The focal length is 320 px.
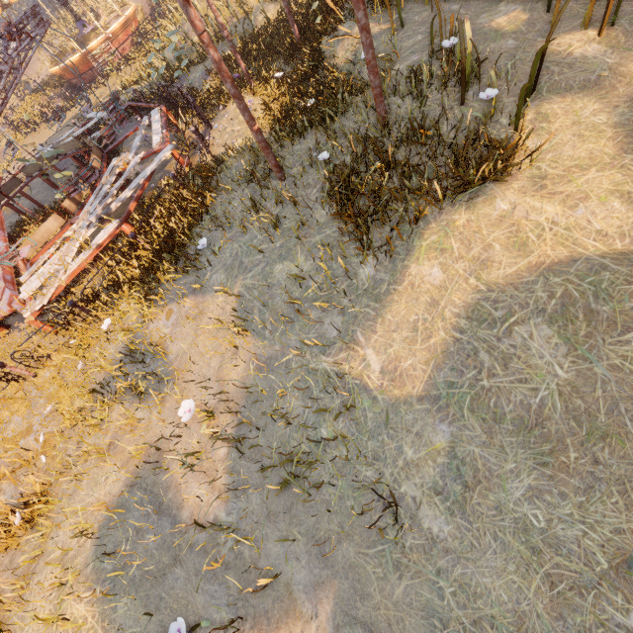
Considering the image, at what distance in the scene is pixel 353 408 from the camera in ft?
12.7

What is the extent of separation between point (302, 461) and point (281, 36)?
1515 cm

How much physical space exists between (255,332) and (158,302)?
2340mm

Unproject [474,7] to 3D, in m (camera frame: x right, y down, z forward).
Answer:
(3.36, -6.58, 6.74)

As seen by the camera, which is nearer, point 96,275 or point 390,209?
point 390,209

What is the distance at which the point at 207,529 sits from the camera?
154 inches

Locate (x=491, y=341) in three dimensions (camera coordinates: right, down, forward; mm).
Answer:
(1935, 280, 3508)

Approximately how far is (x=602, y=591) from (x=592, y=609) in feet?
0.49

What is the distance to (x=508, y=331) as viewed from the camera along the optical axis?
3477 mm

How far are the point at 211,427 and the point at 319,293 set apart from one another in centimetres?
255

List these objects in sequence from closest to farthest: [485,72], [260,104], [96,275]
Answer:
[485,72] < [96,275] < [260,104]

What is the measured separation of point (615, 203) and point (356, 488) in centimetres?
437

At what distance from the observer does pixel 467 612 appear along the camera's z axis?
267 cm

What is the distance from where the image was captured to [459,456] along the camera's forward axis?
3.19 m

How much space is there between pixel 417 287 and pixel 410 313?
370 millimetres

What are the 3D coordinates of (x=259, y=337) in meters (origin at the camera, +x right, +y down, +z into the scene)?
(-0.90, 0.34, 5.01)

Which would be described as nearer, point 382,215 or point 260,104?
point 382,215

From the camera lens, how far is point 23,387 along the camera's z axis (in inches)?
281

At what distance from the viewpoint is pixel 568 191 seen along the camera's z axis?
3.92 meters

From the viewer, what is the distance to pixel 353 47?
8.42m

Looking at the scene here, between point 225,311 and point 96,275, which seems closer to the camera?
point 225,311

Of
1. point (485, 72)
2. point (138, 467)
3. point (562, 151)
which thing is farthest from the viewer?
point (485, 72)

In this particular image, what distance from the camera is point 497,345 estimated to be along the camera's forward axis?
3.47 meters
